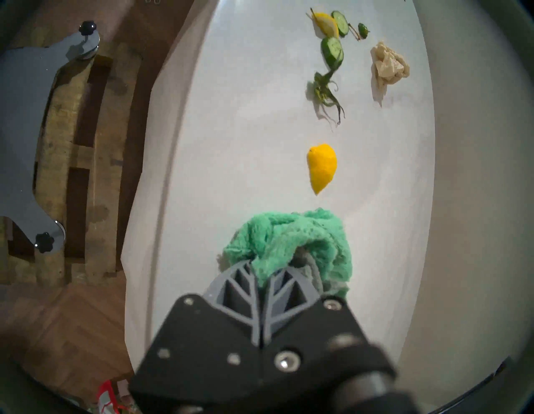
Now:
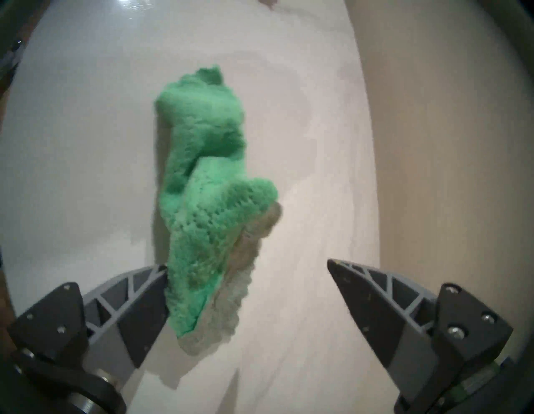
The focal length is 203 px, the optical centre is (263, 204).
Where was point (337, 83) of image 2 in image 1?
[415, 165]
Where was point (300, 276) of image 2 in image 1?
hidden
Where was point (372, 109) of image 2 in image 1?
[436, 173]
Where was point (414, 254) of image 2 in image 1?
[441, 328]
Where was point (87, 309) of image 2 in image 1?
on the gripper
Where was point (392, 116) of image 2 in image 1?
[454, 186]
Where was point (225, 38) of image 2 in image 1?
[345, 159]
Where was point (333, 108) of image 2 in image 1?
[407, 194]
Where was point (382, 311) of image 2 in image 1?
on the gripper
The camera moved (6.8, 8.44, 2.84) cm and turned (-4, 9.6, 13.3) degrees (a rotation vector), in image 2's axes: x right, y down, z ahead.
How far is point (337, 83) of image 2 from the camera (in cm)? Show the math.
Same point in image 1: (415, 165)
Lens distortion: too large to triangulate
Estimated depth ≈ 42.4 cm
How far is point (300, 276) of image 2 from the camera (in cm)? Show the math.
Same point in image 1: hidden, so can't triangulate
Estimated depth ≈ 25.5 cm
